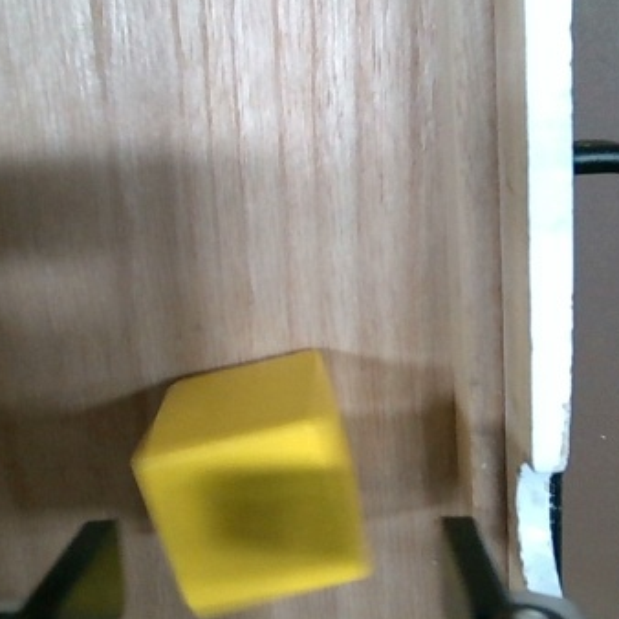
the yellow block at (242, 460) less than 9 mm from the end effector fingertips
No.
